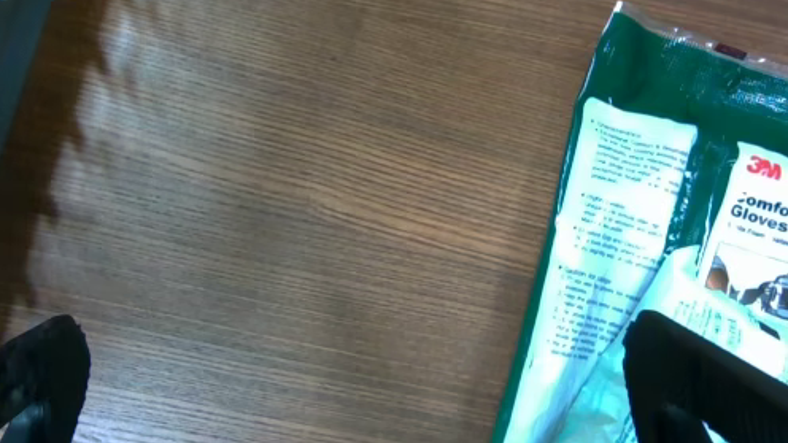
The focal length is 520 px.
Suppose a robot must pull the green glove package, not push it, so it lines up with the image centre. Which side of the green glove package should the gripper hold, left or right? left
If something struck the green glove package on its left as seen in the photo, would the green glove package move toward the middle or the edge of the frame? the edge
